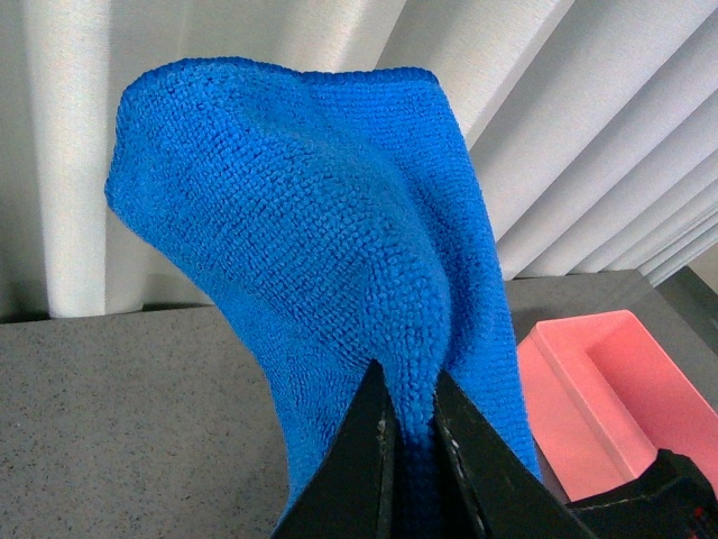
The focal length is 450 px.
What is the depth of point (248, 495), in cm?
40.1
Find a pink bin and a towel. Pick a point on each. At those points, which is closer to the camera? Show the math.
Pink bin: at (606, 399), depth ≈ 71.2 cm
Towel: at (325, 247), depth ≈ 9.6 cm
Depths: 9.6 < 71.2
Closer to the camera: towel
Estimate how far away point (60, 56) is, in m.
0.256
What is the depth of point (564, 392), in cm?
54.4
